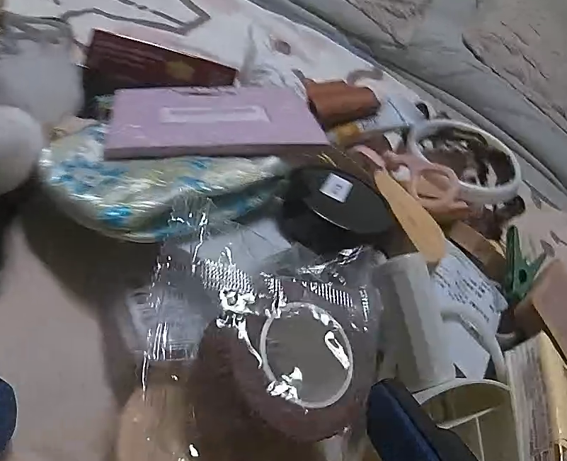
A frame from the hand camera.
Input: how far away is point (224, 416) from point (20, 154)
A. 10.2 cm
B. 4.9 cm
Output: A
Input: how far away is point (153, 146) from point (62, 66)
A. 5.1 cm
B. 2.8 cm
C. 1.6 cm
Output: A
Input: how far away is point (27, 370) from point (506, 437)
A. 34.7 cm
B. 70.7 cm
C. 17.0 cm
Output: C
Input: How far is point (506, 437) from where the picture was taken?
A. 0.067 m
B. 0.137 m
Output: B
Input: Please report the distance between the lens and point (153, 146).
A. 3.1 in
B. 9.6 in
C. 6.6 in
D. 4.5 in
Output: C
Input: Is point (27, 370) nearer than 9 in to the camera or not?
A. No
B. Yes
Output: B
